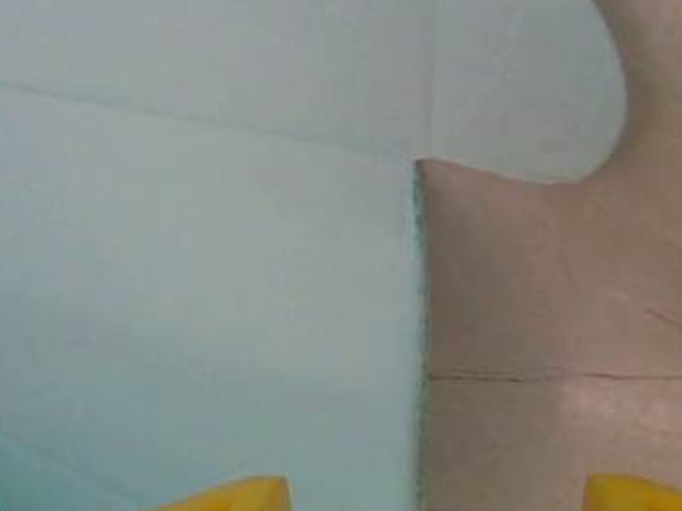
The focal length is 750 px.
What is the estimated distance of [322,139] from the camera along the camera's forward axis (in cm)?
13.1

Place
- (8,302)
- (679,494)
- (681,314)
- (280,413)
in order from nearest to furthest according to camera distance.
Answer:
(679,494), (681,314), (280,413), (8,302)

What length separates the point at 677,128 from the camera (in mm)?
97

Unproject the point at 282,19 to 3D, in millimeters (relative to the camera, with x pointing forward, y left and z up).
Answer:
(128, 10, 40)

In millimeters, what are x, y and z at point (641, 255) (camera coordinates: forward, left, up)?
(105, -44, 0)

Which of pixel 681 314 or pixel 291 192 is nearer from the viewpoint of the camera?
pixel 681 314

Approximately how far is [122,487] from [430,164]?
0.425 ft

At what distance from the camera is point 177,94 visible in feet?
0.481

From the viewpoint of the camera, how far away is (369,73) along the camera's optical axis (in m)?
0.121

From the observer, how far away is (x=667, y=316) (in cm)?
10.6

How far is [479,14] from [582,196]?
0.031m

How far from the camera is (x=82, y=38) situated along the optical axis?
0.514ft

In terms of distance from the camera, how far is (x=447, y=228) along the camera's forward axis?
12.2 cm

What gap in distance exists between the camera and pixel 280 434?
0.161 metres

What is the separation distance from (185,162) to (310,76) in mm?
36

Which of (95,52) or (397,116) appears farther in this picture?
(95,52)

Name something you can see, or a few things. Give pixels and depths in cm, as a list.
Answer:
- paper box [185,249]: 15.9 cm

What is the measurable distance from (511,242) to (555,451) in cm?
3.7
